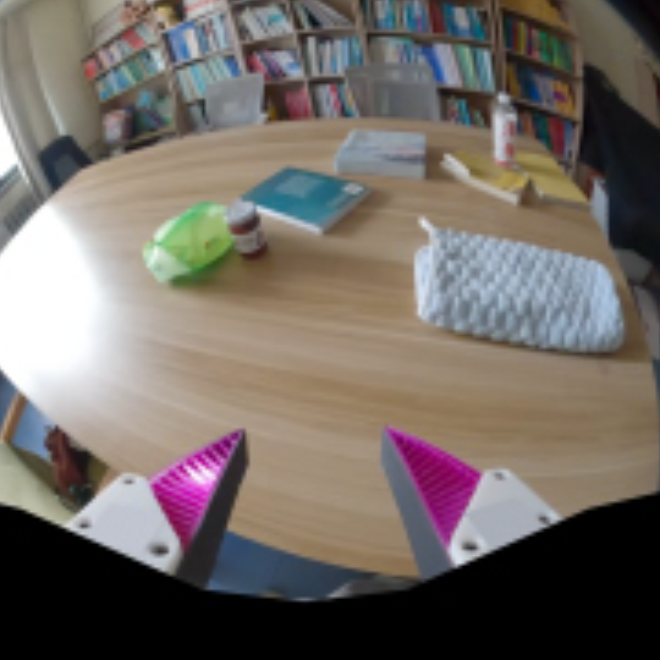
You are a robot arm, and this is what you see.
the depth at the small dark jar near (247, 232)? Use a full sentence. The small dark jar near (247, 232) appears at a camera distance of 19.7 inches.
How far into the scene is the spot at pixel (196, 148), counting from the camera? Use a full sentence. The spot at pixel (196, 148) lies at roughly 40.3 inches from the camera.
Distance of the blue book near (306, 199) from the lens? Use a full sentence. From where the picture was taken, the blue book near (306, 199) is about 24.4 inches away.
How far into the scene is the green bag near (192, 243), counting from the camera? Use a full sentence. Seen from the camera, the green bag near (192, 243) lies at a depth of 20.2 inches.
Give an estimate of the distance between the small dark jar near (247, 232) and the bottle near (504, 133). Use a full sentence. As the crow flies, the small dark jar near (247, 232) to the bottle near (504, 133) is 25.4 inches.
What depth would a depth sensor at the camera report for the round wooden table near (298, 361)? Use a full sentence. The distance between the lens and the round wooden table near (298, 361) is 16.5 inches.
